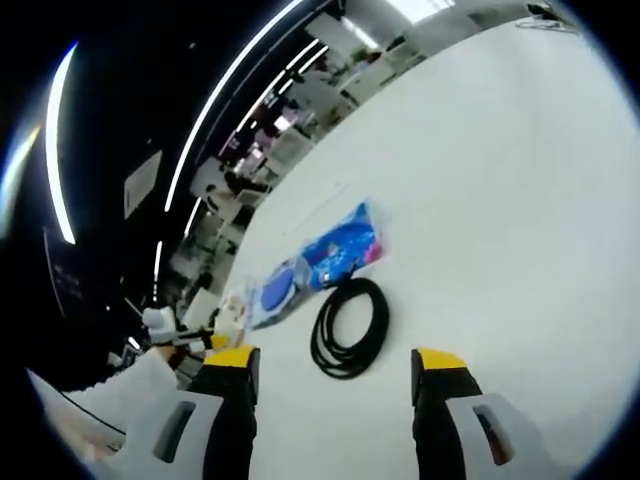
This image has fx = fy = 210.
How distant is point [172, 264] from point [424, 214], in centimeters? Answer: 563.7 cm
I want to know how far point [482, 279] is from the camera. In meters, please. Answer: 0.138 m
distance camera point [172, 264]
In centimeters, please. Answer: 414.1 cm
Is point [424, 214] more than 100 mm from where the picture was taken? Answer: Yep
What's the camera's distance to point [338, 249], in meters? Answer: 0.302 m
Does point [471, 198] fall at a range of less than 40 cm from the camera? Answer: Yep
